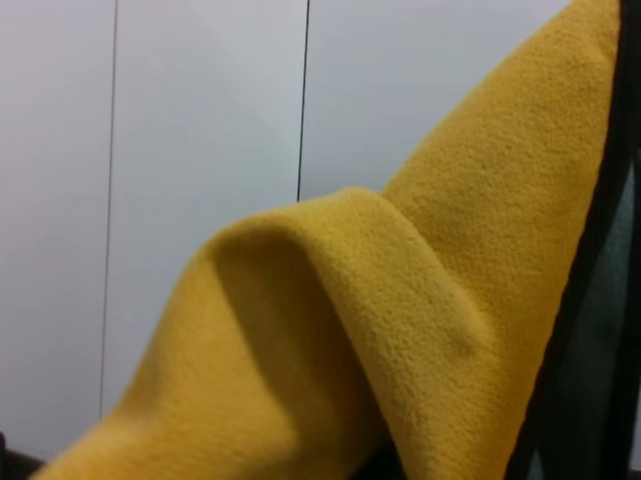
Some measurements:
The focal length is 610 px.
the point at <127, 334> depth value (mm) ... 563
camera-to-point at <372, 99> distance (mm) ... 823
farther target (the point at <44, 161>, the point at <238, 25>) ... point at <238, 25>
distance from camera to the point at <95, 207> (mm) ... 520
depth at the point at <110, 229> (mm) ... 537
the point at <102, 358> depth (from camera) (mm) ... 539
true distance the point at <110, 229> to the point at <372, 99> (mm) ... 425
